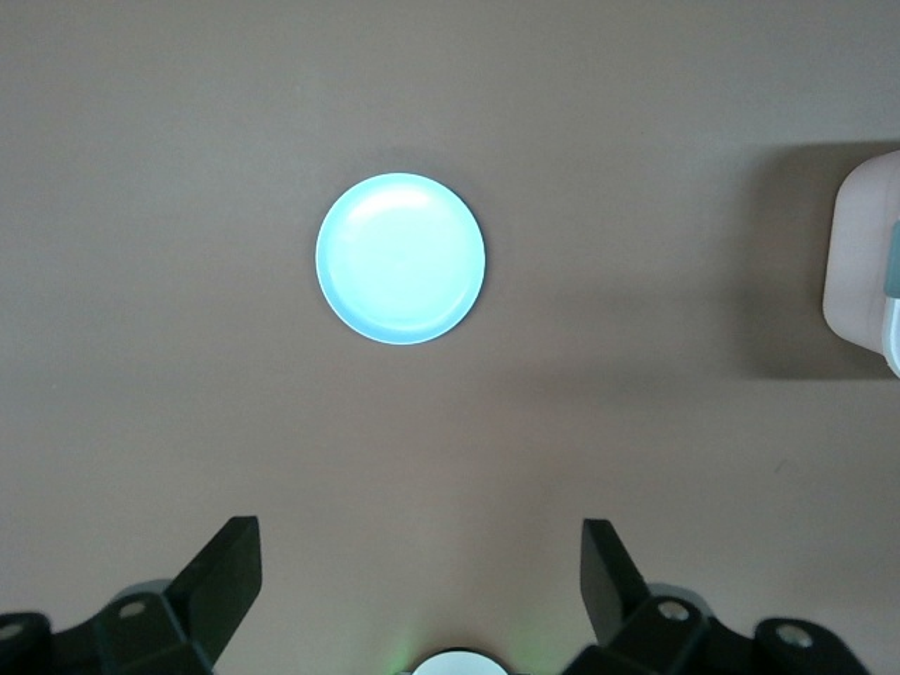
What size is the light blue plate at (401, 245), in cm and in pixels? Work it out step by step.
Physical size ≈ 18.5 cm
Edge pixels: (400, 173), (400, 343)
Apparent size = 343 − 173 = 170 px
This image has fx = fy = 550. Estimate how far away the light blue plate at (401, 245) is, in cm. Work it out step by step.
Depth = focal length × physical size ÷ apparent size = 550 × 18.5 ÷ 170 = 59.9 cm
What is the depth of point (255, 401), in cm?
65.7
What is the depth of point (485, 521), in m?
0.68
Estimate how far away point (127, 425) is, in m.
0.67
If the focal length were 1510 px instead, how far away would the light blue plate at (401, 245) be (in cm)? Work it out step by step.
Depth = focal length × physical size ÷ apparent size = 1510 × 18.5 ÷ 170 = 164.3 cm
